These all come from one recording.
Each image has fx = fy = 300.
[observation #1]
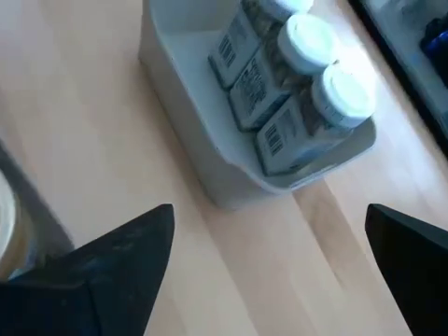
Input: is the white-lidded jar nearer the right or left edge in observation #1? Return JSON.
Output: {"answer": "right"}
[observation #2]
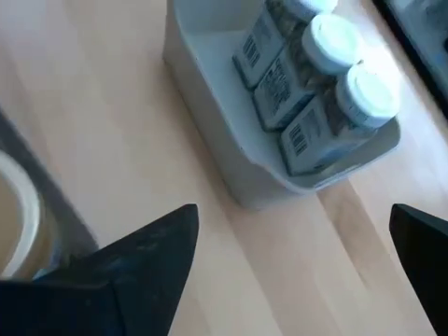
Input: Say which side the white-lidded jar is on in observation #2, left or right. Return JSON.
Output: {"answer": "right"}
